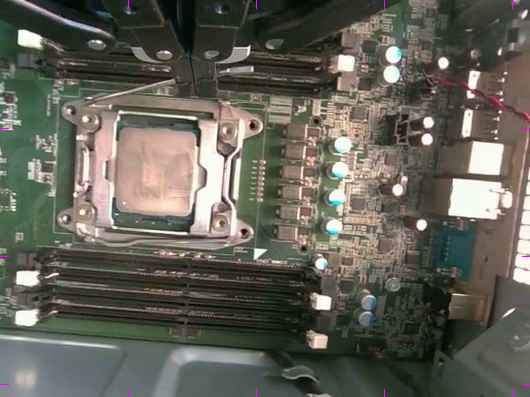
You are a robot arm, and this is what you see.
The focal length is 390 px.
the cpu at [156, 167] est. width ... 4cm
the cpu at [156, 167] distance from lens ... 19cm
